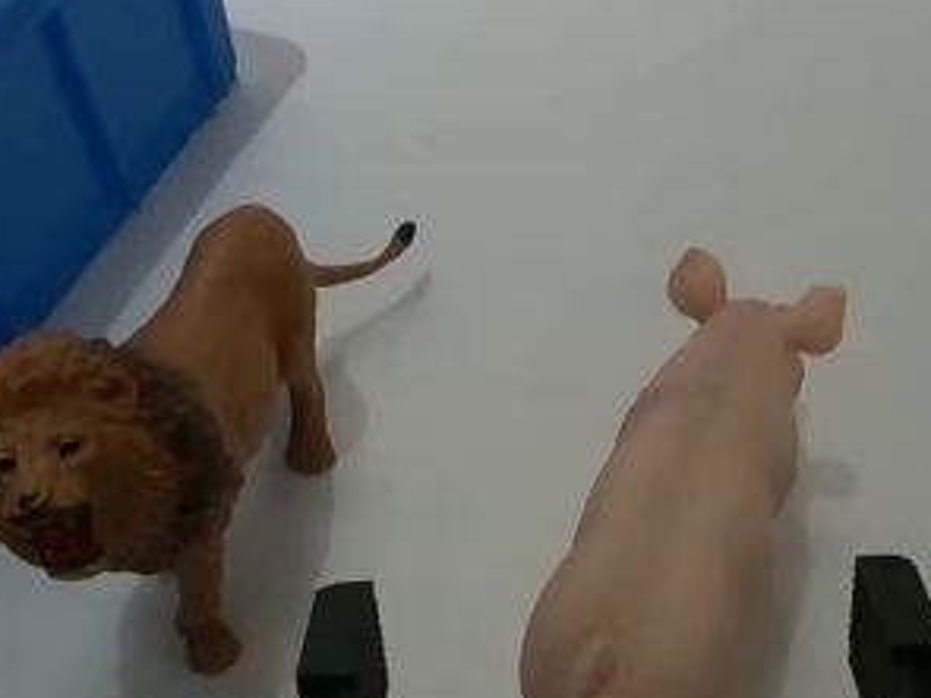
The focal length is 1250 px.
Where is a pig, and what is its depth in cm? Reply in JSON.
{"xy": [632, 667], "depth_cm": 16.4}
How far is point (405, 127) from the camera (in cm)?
31.8
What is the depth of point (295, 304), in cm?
22.4
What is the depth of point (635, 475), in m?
0.187
